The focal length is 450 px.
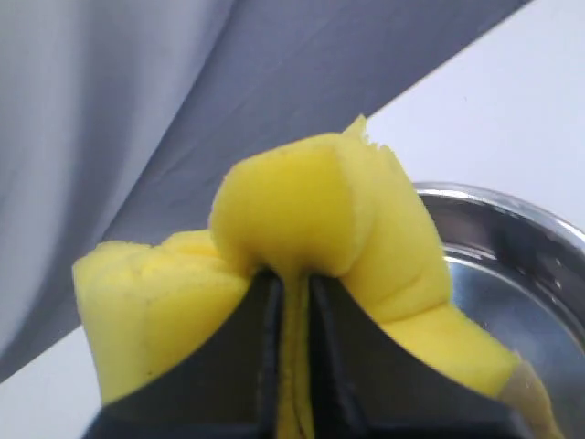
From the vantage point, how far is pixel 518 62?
309 millimetres

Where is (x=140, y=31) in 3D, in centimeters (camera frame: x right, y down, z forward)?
(-21.6, -24.0, 65.0)

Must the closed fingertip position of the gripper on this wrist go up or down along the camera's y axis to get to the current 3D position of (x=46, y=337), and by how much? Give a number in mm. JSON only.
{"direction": "down", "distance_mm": 244}

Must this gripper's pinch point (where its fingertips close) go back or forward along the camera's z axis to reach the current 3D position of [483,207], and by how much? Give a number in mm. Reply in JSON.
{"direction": "forward", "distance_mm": 97}

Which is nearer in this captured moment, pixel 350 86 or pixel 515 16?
pixel 515 16

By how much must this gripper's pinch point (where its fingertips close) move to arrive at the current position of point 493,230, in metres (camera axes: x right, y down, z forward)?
(0.094, -0.017, 0.096)

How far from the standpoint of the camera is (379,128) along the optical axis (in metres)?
0.351

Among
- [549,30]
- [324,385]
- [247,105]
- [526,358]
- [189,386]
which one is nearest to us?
[189,386]

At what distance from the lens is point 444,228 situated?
23.8 centimetres

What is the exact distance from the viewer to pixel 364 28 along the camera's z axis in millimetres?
784

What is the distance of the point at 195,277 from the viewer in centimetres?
11.9

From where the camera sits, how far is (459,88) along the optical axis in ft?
1.071

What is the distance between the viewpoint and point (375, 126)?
14.01 inches

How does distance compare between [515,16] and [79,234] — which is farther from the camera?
[79,234]

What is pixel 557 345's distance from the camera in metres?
0.193

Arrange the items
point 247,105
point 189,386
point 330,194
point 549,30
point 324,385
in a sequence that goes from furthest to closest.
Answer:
point 247,105, point 549,30, point 330,194, point 324,385, point 189,386

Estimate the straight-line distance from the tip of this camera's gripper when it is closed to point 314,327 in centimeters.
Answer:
2.1

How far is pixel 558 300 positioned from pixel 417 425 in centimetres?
17.3

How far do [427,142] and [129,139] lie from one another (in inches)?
22.02

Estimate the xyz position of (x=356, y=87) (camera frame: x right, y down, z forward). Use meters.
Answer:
(0.124, -0.211, 0.848)

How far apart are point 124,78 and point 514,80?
1.828 ft

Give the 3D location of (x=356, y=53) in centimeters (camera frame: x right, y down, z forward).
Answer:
(11.6, -26.1, 80.7)

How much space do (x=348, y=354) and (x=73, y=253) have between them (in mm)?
854

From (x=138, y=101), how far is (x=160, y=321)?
651 mm

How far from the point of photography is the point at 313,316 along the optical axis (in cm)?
10.2

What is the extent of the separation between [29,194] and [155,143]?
210mm

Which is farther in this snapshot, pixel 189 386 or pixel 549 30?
pixel 549 30
